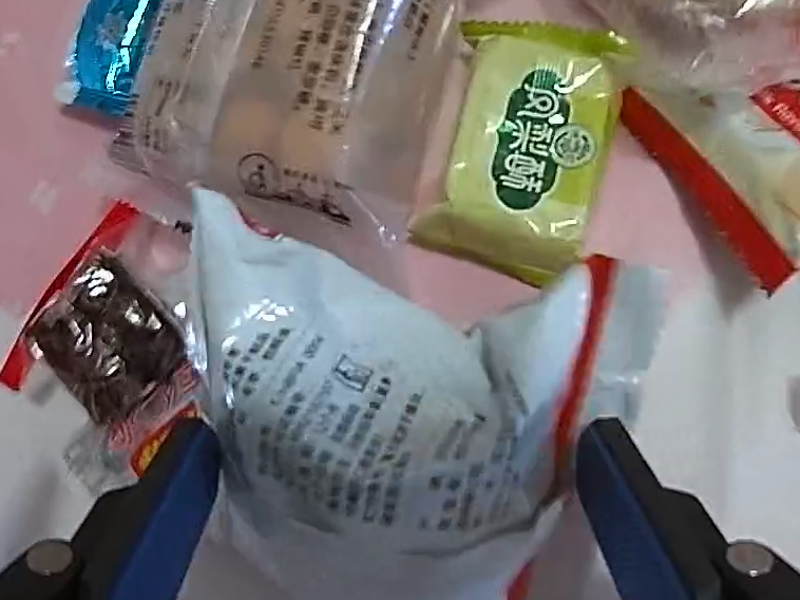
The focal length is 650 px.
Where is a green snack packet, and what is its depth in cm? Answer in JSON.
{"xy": [538, 114], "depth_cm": 15.5}
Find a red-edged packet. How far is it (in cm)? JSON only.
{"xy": [105, 324], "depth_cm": 16.7}
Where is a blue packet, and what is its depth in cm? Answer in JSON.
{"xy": [105, 62], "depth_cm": 19.0}
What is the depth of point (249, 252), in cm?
11.8
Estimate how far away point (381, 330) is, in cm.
11.7
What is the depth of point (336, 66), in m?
0.142
